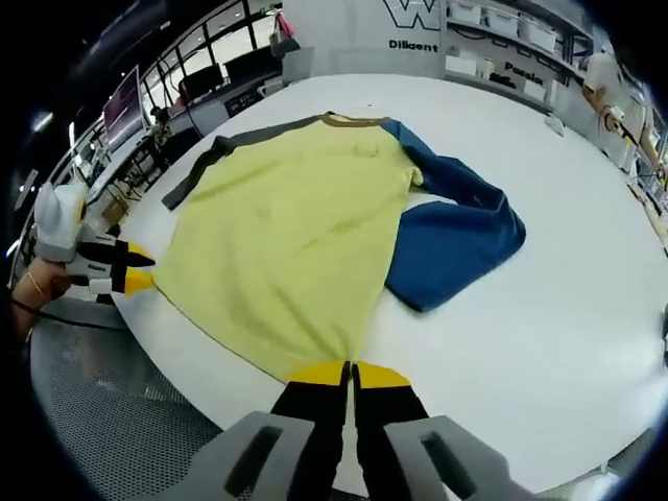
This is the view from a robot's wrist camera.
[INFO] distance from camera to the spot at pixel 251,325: 161 mm
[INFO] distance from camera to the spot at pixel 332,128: 335 mm
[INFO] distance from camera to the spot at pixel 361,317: 153 mm
